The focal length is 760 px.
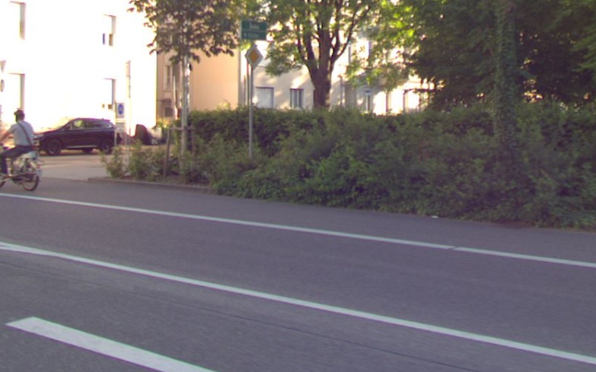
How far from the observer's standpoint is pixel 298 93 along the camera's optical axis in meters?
51.2

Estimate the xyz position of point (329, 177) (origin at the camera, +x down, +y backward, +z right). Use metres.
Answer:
(-0.16, -14.15, 0.58)

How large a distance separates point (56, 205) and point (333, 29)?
1421 centimetres

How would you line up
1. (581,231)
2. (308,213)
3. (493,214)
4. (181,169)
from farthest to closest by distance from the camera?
(181,169) → (308,213) → (493,214) → (581,231)

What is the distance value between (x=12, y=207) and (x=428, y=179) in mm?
7208

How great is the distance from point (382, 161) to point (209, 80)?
36648 mm

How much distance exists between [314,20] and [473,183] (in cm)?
1419

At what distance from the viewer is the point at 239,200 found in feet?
48.6

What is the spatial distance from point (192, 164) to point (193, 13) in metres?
3.33

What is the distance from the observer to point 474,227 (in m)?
11.3

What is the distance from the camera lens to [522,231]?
10.9 m

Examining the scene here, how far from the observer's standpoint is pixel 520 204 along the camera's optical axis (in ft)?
38.5

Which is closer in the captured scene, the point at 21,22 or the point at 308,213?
the point at 308,213

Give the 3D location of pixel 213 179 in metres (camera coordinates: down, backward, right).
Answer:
(-0.14, -16.36, -1.81)

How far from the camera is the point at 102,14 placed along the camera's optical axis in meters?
39.9

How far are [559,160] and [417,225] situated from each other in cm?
262

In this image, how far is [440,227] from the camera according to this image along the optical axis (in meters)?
11.2

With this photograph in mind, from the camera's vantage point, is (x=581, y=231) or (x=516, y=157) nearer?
(x=581, y=231)

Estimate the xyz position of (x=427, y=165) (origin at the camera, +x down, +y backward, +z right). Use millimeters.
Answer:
(-365, -13357, 2273)

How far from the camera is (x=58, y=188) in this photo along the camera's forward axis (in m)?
14.9

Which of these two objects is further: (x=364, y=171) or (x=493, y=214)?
(x=364, y=171)

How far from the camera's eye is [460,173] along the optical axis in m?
13.2

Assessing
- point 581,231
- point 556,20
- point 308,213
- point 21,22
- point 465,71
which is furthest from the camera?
point 21,22
